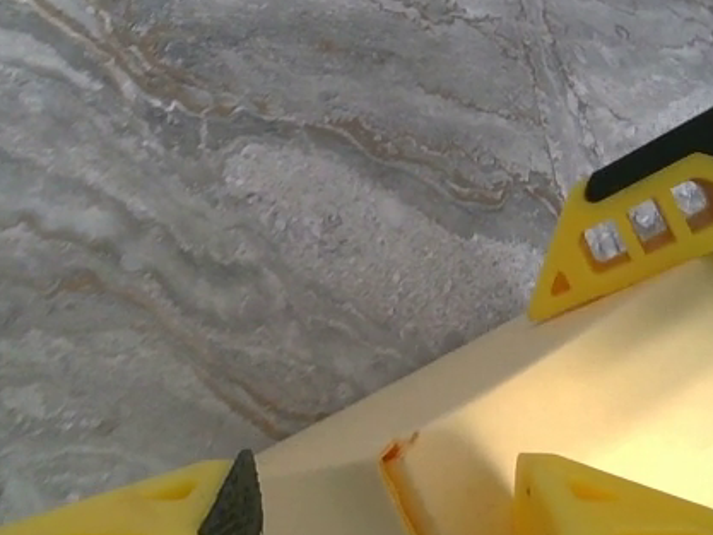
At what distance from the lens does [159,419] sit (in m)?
0.178

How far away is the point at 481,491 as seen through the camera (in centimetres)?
9.4

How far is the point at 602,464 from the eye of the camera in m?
0.107

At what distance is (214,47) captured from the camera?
23.7cm

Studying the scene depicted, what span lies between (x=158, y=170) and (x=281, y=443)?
9.0 centimetres

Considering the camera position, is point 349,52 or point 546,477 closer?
point 546,477

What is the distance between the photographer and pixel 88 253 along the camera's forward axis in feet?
0.607

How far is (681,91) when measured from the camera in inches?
16.64

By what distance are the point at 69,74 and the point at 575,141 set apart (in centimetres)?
23.7

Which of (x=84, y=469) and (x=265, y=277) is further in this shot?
(x=265, y=277)

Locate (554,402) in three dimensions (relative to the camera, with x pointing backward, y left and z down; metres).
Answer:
(-0.107, -0.032, 0.021)

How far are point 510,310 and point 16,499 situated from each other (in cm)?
17.8

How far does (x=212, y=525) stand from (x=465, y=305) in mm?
185

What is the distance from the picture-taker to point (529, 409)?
0.104 m

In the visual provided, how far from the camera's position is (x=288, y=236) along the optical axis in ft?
0.726

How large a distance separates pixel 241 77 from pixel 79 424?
13.1 centimetres

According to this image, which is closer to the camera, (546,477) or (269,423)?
(546,477)

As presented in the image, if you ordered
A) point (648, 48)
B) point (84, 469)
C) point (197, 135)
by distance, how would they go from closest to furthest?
point (84, 469) < point (197, 135) < point (648, 48)

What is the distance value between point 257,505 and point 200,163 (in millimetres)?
142

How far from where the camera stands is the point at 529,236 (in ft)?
0.936

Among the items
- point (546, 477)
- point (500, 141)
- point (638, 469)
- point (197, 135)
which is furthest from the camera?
point (500, 141)

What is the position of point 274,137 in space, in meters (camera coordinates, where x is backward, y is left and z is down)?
(-0.235, 0.029, -0.046)

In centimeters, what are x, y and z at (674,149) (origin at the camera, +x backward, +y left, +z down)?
(-13.4, -6.5, -2.4)
